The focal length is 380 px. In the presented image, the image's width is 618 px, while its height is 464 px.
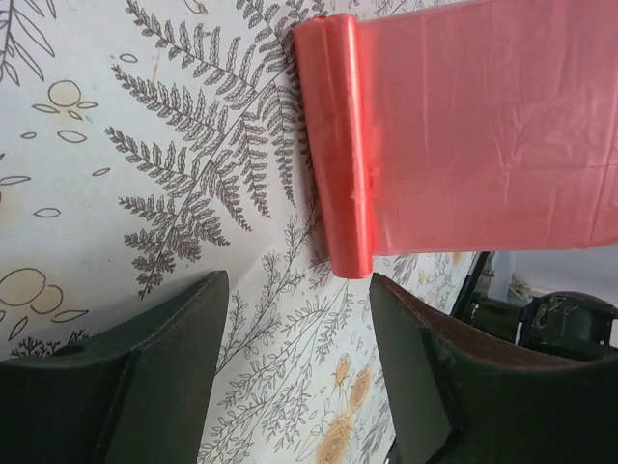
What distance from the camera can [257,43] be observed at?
0.150m

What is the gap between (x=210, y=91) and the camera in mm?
136

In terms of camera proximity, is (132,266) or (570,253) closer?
(132,266)

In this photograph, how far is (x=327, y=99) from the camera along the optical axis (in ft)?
0.538

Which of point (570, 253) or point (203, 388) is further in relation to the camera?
point (570, 253)

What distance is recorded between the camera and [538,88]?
159mm

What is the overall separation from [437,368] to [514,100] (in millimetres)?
137

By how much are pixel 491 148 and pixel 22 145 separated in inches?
6.93

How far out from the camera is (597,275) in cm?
68.2

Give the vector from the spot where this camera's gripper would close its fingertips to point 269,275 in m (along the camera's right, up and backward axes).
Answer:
(-0.013, -0.001, -0.027)

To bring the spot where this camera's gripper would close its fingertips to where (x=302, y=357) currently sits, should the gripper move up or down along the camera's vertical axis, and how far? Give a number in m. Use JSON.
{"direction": "down", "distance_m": 0.049}

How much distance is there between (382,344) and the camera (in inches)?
4.98

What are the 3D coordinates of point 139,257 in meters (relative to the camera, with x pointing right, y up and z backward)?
(-0.053, -0.007, -0.124)

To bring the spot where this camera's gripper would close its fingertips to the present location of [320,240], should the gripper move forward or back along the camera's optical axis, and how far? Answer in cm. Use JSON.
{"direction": "forward", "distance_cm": 5.6}

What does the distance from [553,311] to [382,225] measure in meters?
0.339

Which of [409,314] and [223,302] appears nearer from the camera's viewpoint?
[409,314]

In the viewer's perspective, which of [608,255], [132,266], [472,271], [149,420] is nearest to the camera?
[149,420]

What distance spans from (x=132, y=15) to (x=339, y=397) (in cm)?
23.4

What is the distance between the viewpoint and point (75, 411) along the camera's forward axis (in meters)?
0.054

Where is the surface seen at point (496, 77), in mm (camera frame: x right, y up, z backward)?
(84, 67, -161)

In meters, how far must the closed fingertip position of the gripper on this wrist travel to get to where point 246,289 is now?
0.029

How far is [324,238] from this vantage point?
208 millimetres

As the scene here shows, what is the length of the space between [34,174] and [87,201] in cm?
1.5

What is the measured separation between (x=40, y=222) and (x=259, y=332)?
10.4 cm

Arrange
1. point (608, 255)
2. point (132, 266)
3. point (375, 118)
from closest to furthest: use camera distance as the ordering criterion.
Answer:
1. point (132, 266)
2. point (375, 118)
3. point (608, 255)

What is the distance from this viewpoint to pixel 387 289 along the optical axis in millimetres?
121

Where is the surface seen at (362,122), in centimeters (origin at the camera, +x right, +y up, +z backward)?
(2.8, 5.1, -17.2)
